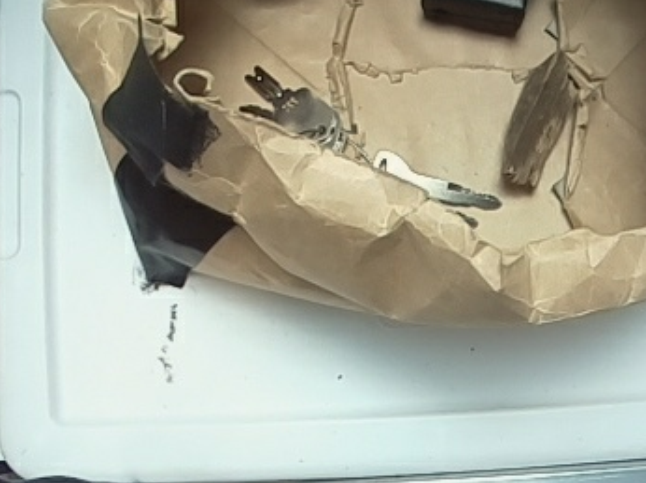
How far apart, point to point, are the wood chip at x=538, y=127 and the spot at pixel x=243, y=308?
I'd say 160mm.

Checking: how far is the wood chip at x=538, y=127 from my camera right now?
About 286mm.

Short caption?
Keys in a brown paper bag

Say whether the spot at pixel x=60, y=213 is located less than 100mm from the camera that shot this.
No

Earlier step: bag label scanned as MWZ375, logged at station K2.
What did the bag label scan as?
The bag label scanned as MWZ375.

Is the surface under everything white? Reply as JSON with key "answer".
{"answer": "yes"}

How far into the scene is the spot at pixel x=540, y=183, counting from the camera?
About 287mm from the camera.

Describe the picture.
An open, crumpled brown paper bag with black patches on its side rests on a white plastic surface, holding metal keys, a brown wood-like piece and a black object.

